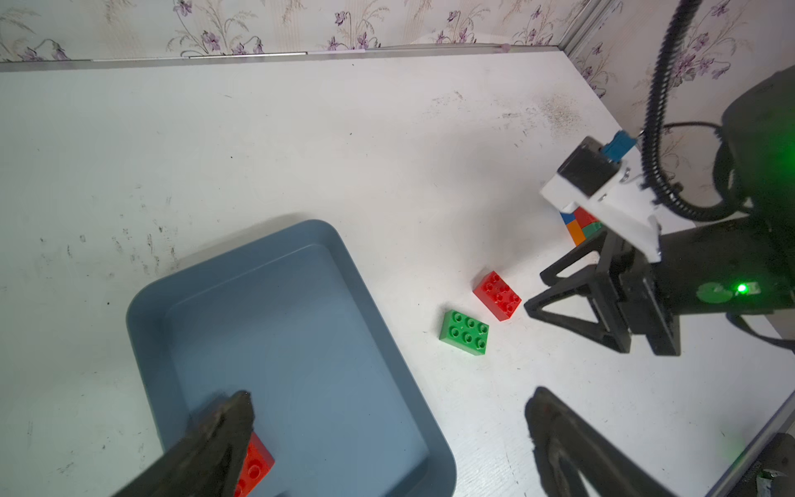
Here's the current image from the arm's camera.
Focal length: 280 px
* **TCP approach distance the blue-grey tray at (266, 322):** 15.8 centimetres
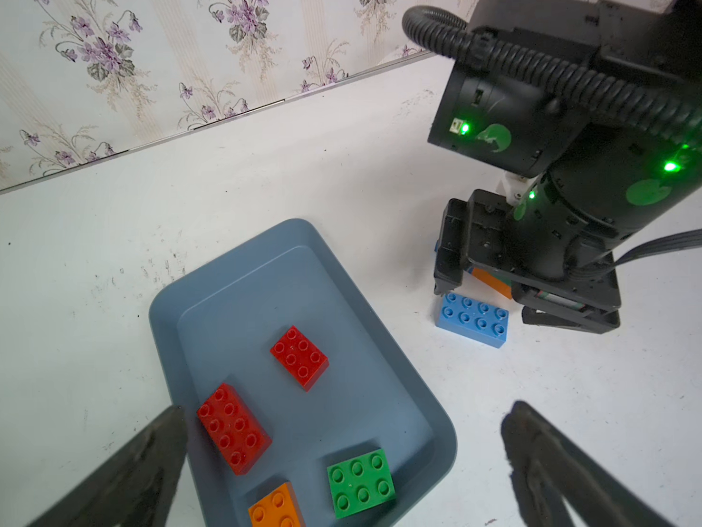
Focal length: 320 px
* **TCP approach distance the orange brick at (279, 504):** 7.0 centimetres
